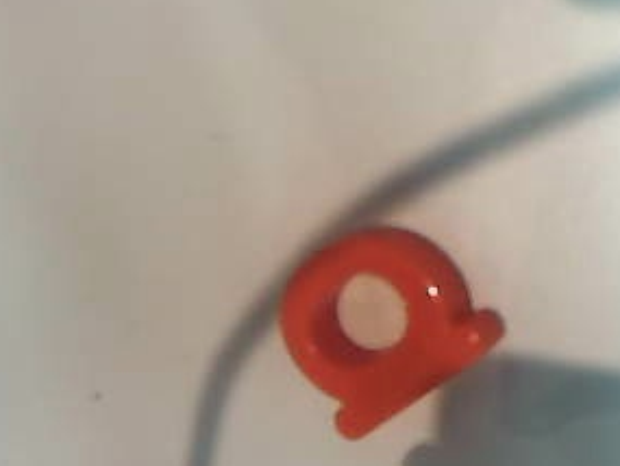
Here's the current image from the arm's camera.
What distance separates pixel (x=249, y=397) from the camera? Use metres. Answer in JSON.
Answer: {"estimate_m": 0.133}
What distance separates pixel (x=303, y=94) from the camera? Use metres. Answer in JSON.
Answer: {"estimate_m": 0.118}
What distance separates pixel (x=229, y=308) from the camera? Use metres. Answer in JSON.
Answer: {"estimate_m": 0.131}
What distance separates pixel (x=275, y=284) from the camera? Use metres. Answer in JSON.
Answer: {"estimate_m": 0.126}
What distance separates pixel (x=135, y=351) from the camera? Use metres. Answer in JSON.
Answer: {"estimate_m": 0.141}
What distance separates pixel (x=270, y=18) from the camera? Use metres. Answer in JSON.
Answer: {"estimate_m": 0.119}
